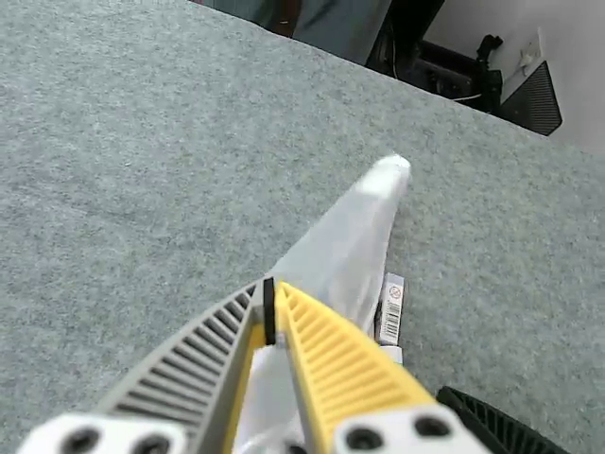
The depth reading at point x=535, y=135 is 0.513 meters.
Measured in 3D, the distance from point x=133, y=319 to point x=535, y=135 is 0.484 meters.
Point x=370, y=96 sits 0.474 meters from the camera.
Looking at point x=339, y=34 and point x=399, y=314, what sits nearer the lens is point x=399, y=314.
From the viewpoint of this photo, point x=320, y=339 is 0.105 meters away.
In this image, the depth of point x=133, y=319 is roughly 0.302 meters.
